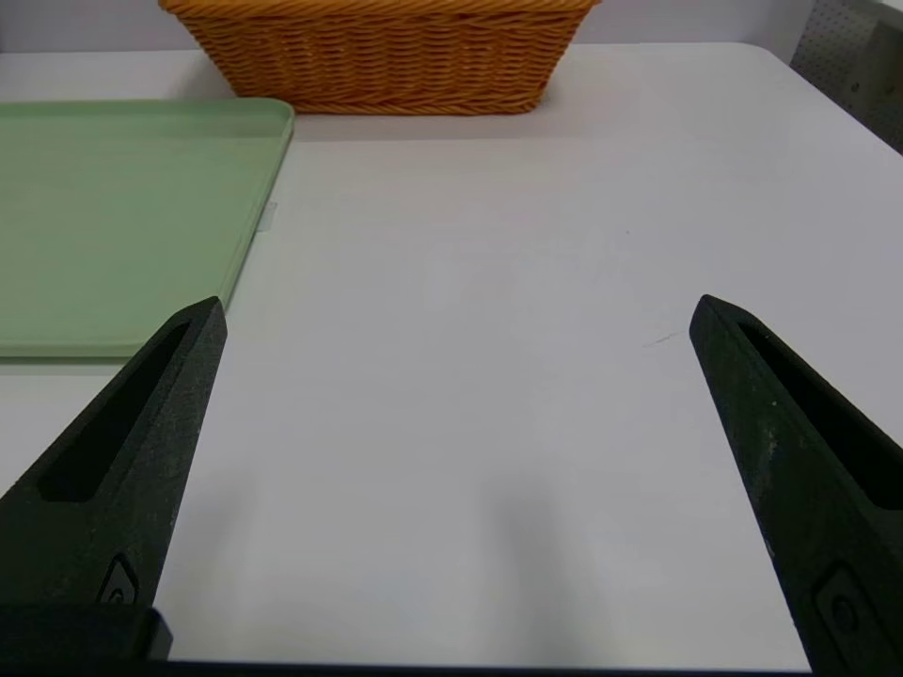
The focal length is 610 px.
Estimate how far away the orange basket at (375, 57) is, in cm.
41.8
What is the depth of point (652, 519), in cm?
20.4
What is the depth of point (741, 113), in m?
0.441
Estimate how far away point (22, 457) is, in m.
0.229
